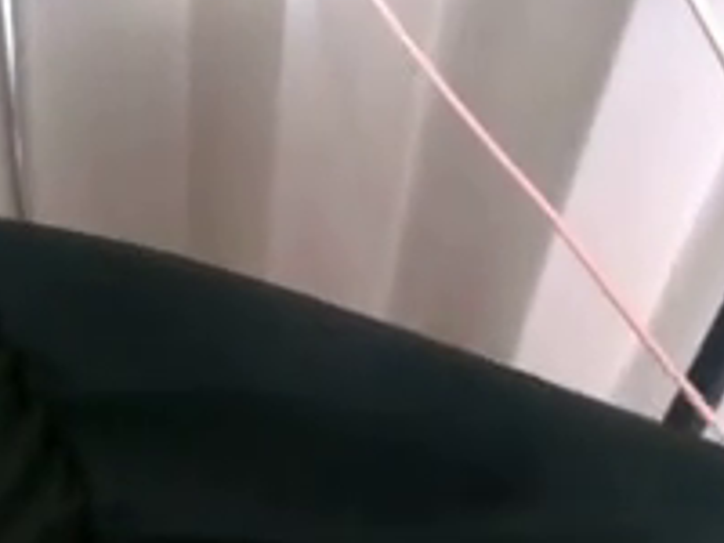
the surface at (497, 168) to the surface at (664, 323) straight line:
7.7 inches
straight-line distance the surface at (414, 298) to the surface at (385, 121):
6.8 inches
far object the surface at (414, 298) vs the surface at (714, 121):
the surface at (414, 298)
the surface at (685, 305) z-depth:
36.1 inches
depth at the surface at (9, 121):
33.4 inches
